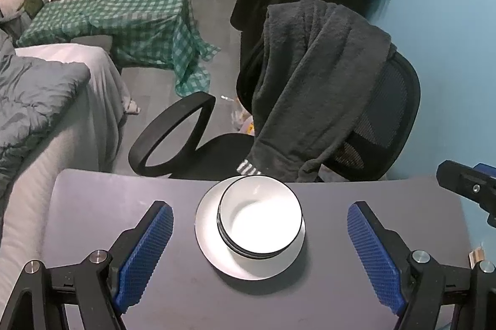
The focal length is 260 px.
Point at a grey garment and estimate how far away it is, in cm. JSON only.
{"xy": [324, 58], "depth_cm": 52.7}
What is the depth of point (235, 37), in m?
1.782
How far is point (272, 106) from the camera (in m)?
0.659
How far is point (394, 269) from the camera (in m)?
0.074
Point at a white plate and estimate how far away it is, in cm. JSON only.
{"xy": [226, 261], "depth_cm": 33.2}
